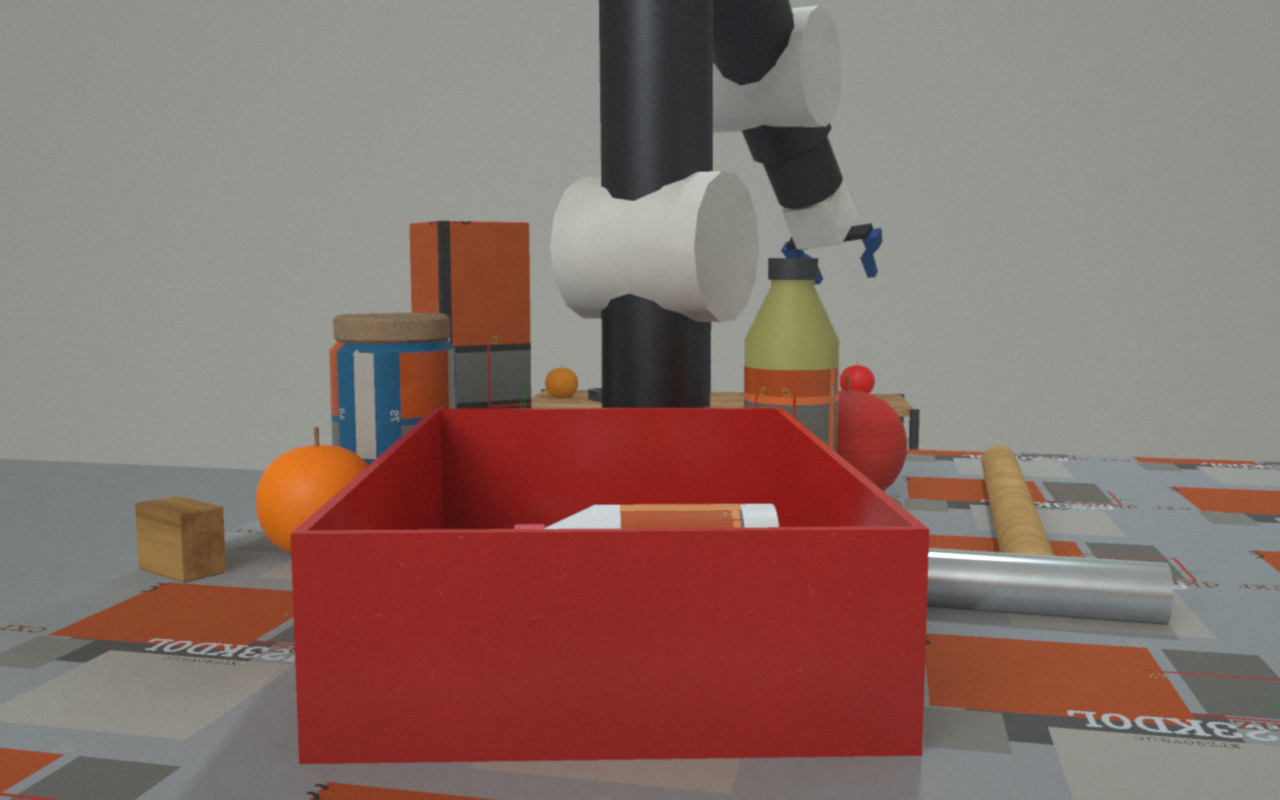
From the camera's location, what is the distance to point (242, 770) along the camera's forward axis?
13.97 inches

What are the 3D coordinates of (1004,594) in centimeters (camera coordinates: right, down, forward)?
(16.3, 8.7, 50.4)

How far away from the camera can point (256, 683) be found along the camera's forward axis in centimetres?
42.8

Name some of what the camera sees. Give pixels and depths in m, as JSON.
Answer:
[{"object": "block", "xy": [180, 538], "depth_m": 0.558}]

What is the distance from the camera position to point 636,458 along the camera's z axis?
651mm

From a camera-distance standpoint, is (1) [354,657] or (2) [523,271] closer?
(1) [354,657]

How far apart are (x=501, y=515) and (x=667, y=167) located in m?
0.253

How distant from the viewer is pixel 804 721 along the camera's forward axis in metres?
0.363

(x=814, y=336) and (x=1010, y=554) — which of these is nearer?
(x=1010, y=554)

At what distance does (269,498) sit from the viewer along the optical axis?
58.6cm

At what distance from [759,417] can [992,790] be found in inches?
12.96

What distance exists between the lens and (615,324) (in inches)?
29.89

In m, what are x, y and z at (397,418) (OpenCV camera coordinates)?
(-0.140, 0.011, 0.650)

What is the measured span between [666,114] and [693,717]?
18.36 inches

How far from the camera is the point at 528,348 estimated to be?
2.776 feet

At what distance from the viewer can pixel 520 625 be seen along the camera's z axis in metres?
0.356

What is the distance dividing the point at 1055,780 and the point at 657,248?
0.446 m

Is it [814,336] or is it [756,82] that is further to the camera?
[756,82]
